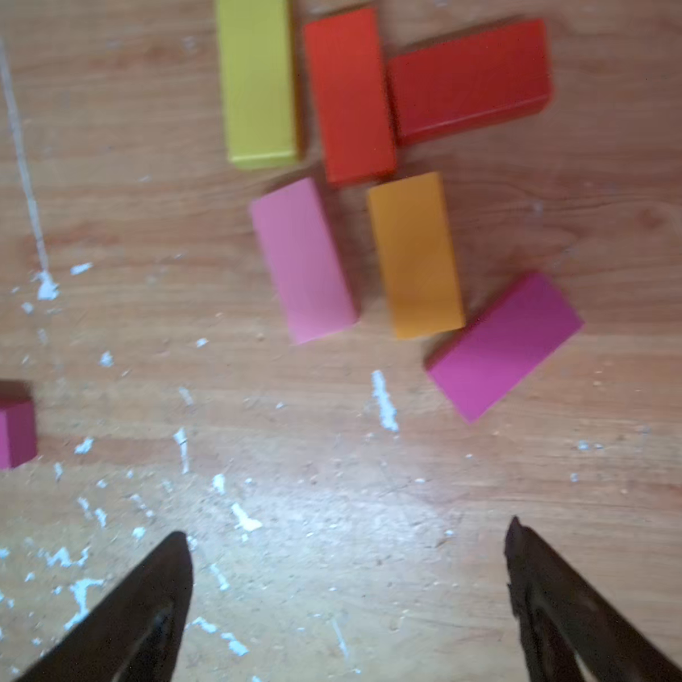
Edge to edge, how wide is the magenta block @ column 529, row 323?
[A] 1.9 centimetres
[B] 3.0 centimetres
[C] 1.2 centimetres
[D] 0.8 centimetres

[B] 3.0 centimetres

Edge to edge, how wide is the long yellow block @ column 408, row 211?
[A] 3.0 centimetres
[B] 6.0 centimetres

[A] 3.0 centimetres

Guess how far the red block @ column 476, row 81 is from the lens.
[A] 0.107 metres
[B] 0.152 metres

[B] 0.152 metres

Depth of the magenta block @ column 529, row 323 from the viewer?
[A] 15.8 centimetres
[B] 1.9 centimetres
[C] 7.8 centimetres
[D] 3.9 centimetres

[A] 15.8 centimetres

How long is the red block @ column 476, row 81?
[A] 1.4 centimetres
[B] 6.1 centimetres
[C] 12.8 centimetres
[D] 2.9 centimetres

[B] 6.1 centimetres

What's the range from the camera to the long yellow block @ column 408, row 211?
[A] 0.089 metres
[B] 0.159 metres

[B] 0.159 metres

